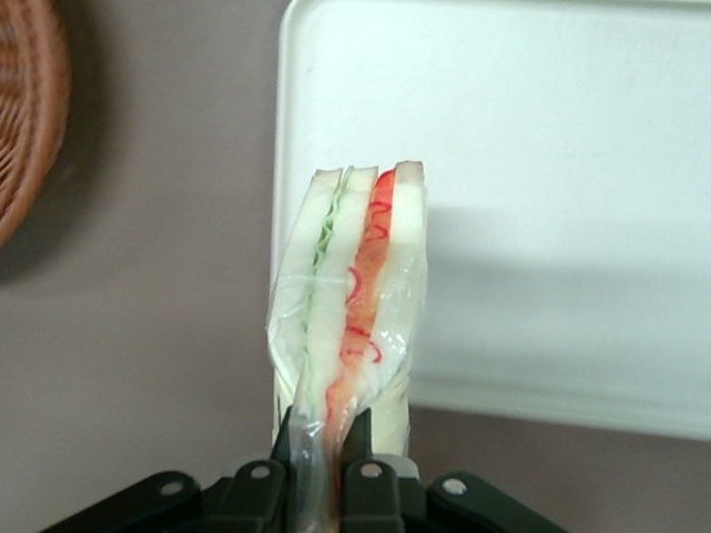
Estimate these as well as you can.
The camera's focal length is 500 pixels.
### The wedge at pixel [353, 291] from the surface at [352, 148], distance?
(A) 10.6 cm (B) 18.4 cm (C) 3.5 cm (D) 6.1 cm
B

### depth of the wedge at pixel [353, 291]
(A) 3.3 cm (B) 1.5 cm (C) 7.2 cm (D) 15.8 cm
D

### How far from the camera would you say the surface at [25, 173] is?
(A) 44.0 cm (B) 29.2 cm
B

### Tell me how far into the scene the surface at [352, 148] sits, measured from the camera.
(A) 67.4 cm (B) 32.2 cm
B

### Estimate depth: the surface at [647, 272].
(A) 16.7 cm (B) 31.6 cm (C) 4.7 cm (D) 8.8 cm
B

